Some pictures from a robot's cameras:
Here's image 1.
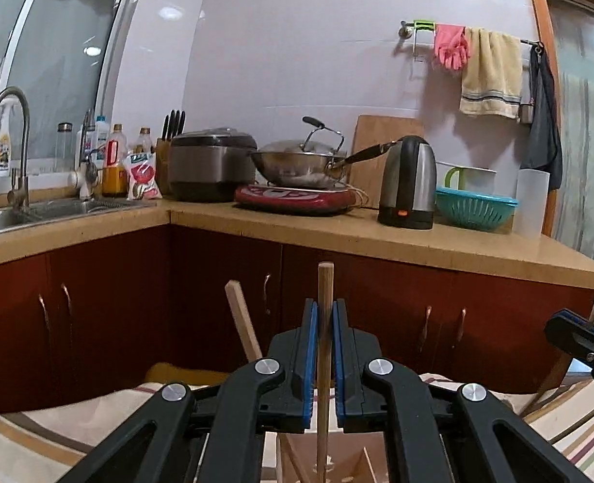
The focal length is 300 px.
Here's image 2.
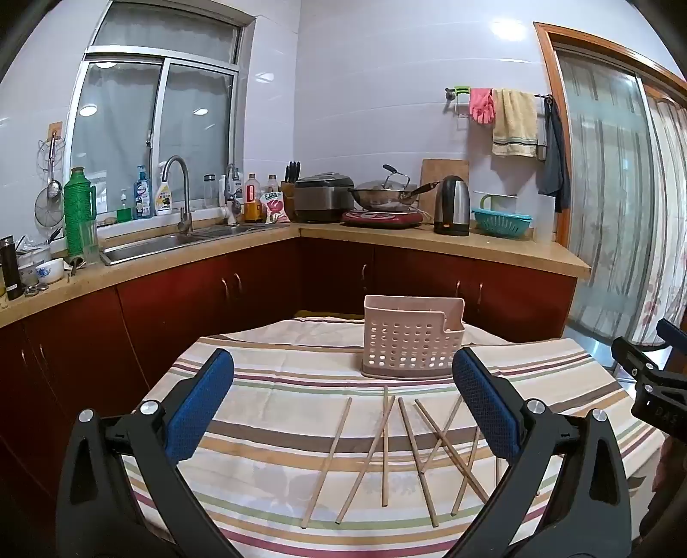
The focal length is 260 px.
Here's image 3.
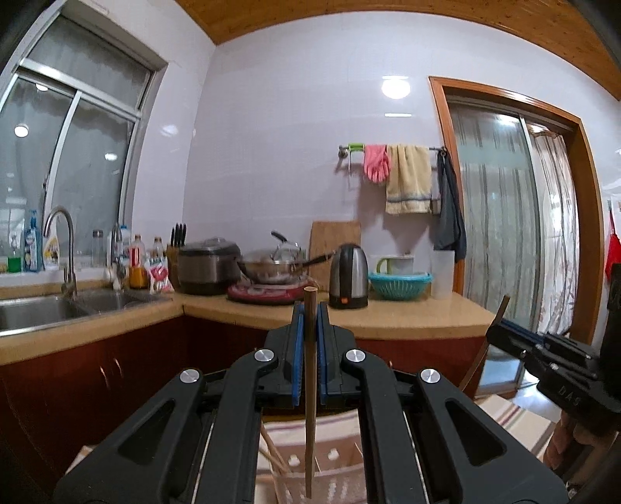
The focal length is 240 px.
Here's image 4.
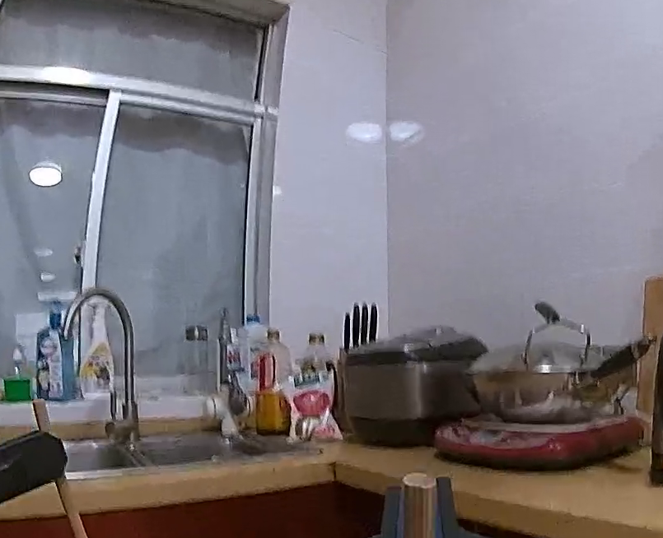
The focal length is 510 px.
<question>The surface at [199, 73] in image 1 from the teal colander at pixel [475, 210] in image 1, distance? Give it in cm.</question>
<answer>146.4 cm</answer>
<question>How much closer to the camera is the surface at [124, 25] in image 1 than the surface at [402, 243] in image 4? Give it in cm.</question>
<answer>79.6 cm</answer>
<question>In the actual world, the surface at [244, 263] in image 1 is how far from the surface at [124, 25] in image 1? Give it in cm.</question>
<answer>131.4 cm</answer>
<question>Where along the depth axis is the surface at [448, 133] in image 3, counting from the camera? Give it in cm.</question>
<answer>106.9 cm</answer>
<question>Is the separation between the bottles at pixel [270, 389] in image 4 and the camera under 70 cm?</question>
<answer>No</answer>
